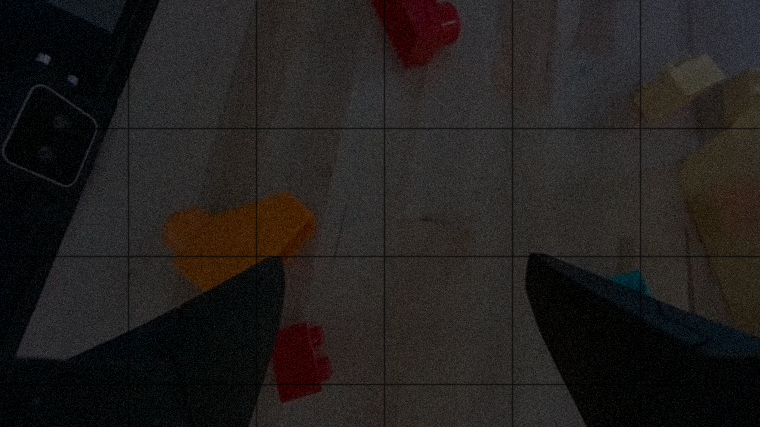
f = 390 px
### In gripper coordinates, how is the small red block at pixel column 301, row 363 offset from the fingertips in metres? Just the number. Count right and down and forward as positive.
(-0.046, +0.072, +0.046)

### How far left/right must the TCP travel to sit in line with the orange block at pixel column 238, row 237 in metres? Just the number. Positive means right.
-0.080

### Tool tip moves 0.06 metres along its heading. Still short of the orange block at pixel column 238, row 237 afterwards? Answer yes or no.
yes

